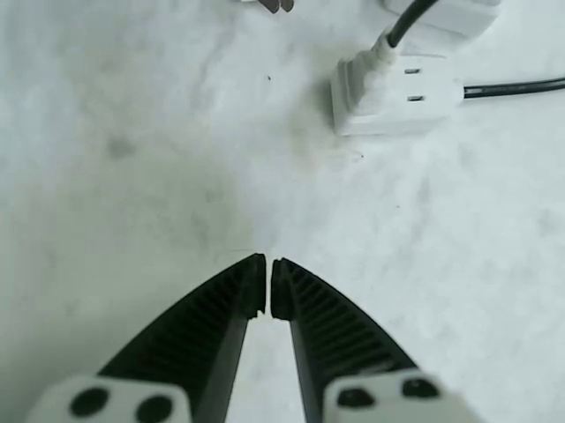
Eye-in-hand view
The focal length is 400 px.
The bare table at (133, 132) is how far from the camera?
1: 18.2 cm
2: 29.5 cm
1: 18.2 cm
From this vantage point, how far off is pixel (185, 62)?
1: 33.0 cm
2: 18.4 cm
2: 18.4 cm
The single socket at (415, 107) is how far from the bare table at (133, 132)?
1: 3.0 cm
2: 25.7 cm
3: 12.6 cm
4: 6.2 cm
3: 12.6 cm
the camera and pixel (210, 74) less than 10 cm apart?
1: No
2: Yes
1: No
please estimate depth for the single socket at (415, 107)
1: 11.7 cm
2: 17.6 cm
2: 17.6 cm
